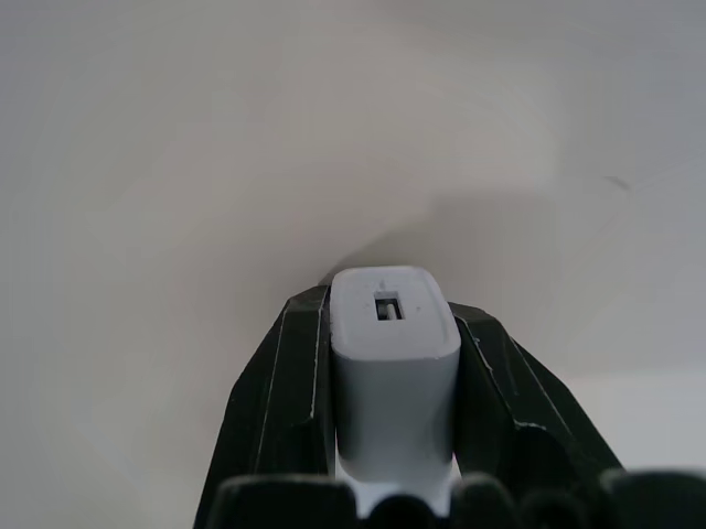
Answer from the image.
Query: The spot at pixel (269, 377) is how far from the camera? A rough figure will do. Don't use digits.
Result: seven centimetres
Query: Which is nearer to us in this shot, the spot at pixel (301, 270) or the spot at pixel (387, 332)?
Result: the spot at pixel (387, 332)
Query: Depth of the white charger near (394, 332) from the viewer? A rough figure will do. Don't use digits.
Result: eight centimetres
Query: Depth reading at the spot at pixel (432, 470)? A rough figure will do. Don't use digits.
Result: eight centimetres
Query: Please tell me the depth of the spot at pixel (496, 351) as seen from the camera. A rough figure will do. Don't use digits.
Result: seven centimetres
Query: Give the depth of the spot at pixel (268, 262) relative to the camera. A rough figure will do. Don't use digits.
Result: eleven centimetres
Query: Please report the distance between the lens and the spot at pixel (321, 331). A rough figure will do. Don't use digits.
Result: eight centimetres
